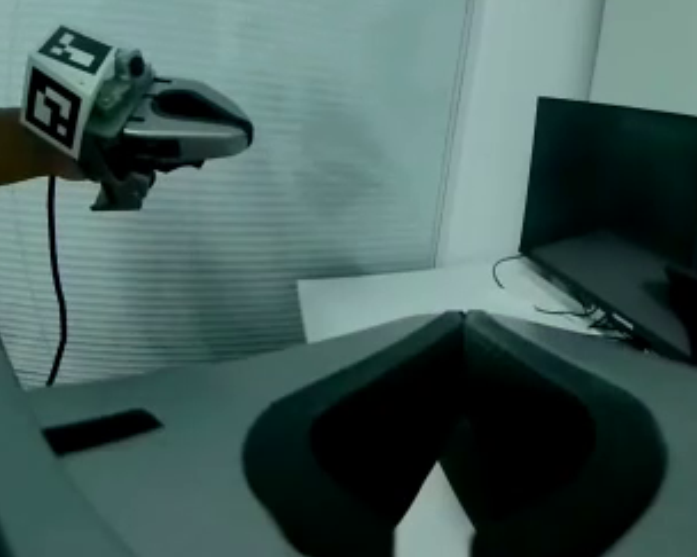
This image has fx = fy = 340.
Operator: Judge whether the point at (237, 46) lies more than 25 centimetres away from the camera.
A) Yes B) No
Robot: A
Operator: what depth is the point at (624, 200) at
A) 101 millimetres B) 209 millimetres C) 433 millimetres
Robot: C
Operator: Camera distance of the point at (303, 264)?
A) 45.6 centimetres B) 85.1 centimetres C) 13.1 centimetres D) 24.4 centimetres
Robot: B
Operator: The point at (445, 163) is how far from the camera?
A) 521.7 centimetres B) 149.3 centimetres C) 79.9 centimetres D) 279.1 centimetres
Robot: C
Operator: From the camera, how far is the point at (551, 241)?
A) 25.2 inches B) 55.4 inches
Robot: A
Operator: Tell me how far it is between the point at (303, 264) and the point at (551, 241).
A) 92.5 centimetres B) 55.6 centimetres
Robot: B
